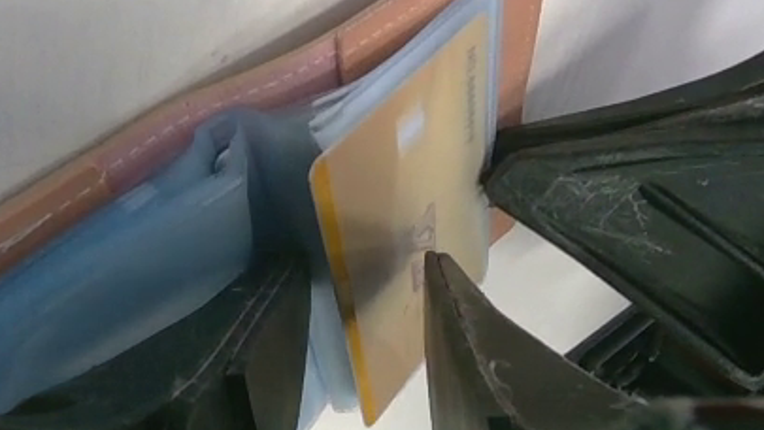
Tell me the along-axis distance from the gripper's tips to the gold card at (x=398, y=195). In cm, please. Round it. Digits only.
1
